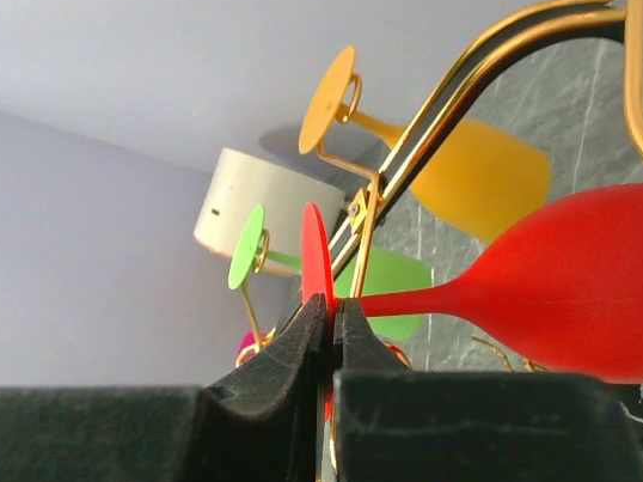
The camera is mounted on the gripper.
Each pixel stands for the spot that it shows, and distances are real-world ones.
The segment joining the spot at pixel (291, 406) and the spot at pixel (410, 23) has a length of 61 cm.
Depth comparison of the spot at pixel (460, 303) and the spot at pixel (410, 23): the farther is the spot at pixel (410, 23).
The camera sees the spot at pixel (291, 406) at a depth of 7 cm.
Looking at the spot at pixel (206, 445) and the spot at pixel (626, 354), what sits nearer the lens is the spot at pixel (206, 445).
In the real scene, the spot at pixel (190, 408) and the spot at pixel (460, 303) are separated by 15 cm, point to point.
Of the spot at pixel (190, 408) and the spot at pixel (440, 152), the more distant from the viewpoint is the spot at pixel (440, 152).
